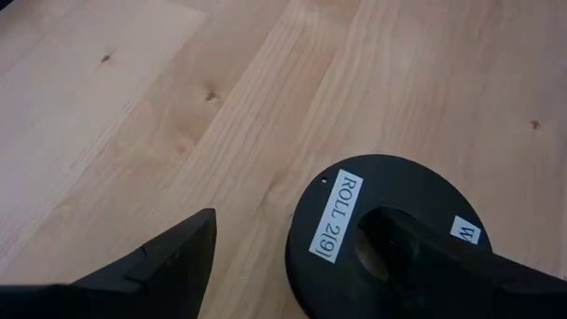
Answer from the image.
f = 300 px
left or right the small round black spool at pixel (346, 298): right
